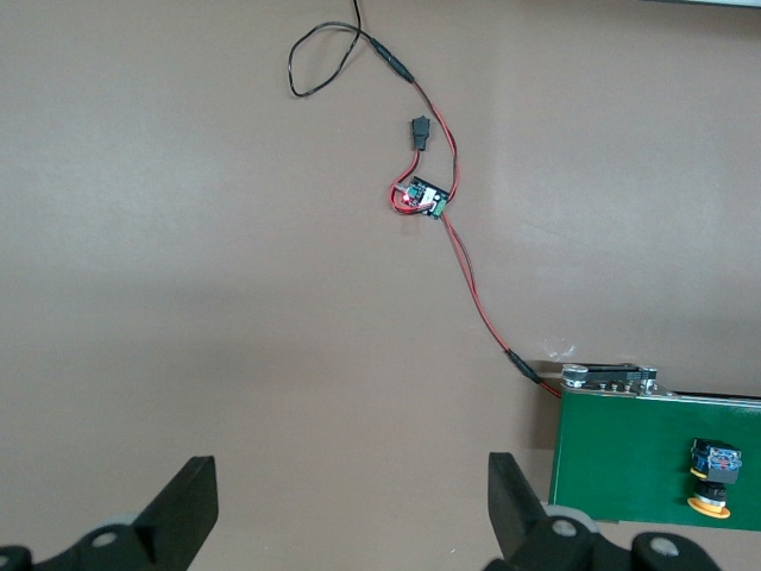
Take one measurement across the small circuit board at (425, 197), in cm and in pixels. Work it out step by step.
Real size ≈ 5.0 cm
Edge pixels: (407, 188), (444, 207)
Size in the image = √((444 - 407)² + (207 - 188)²) = 42 px
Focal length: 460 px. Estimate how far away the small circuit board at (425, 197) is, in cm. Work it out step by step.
Distance = focal length · real size / size in the image = 460 · 5.0 / 42 = 54.8 cm
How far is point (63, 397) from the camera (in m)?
0.594
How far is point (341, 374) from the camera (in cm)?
59.1
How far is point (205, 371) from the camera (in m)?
0.590
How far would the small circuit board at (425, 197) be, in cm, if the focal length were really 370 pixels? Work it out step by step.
Distance = focal length · real size / size in the image = 370 · 5.0 / 42 = 44.0 cm
